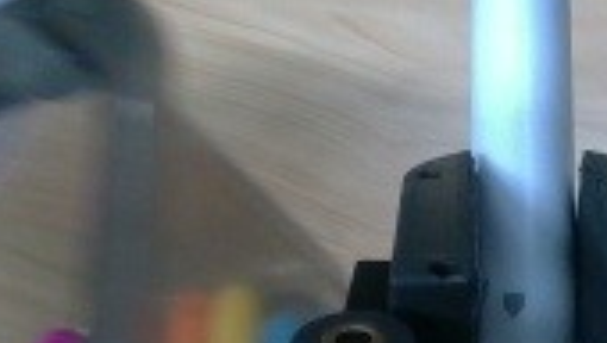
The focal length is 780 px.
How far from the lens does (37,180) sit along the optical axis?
0.366m

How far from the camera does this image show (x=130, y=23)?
16.2 centimetres

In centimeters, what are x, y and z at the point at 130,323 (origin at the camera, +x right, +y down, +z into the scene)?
(-2.8, 2.5, 13.6)

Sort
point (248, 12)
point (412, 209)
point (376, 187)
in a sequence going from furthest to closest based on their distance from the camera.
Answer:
point (248, 12) > point (376, 187) > point (412, 209)

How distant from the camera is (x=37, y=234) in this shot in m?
0.350

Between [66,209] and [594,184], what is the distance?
0.944 feet

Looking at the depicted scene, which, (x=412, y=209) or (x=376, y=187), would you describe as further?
(x=376, y=187)

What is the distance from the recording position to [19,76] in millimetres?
201

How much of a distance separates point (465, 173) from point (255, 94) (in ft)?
0.741

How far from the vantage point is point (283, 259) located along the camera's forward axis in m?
0.276

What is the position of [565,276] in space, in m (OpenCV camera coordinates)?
(0.034, 0.014, 0.096)

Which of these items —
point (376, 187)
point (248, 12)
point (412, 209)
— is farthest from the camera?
point (248, 12)

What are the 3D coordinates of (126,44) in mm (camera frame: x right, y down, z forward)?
(-33, -25, 160)

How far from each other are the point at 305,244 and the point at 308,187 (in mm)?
22

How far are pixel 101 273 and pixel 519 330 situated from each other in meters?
0.077

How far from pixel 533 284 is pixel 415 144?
0.588ft

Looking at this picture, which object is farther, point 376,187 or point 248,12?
point 248,12

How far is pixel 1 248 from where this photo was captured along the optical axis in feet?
1.172

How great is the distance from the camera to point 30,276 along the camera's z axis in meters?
0.341

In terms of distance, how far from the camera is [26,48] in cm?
19.3

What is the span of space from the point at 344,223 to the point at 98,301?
0.142 m

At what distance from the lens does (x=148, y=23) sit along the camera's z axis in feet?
0.529
